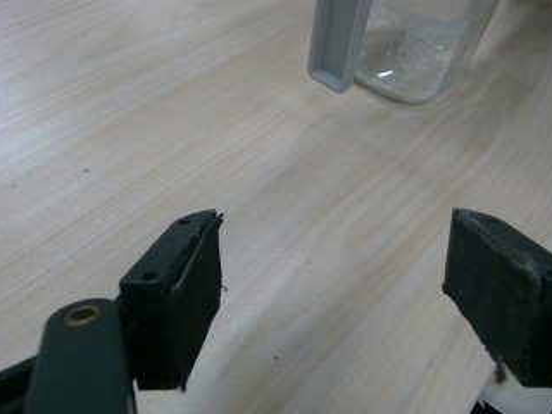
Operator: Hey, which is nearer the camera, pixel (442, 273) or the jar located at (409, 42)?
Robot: Looking at pixel (442, 273) and the jar located at (409, 42), the camera sits closer to pixel (442, 273).
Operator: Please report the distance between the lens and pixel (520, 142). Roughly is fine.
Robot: Relative to the camera, pixel (520, 142) sits at a depth of 18cm.
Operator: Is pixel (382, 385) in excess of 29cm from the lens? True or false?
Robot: False.
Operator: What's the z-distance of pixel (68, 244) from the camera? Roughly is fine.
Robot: Pixel (68, 244) has a depth from the camera of 15cm.
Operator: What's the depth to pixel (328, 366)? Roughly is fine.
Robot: Looking through the camera, pixel (328, 366) is about 12cm away.
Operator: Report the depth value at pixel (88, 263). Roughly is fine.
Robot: In camera coordinates, pixel (88, 263) has a depth of 14cm.
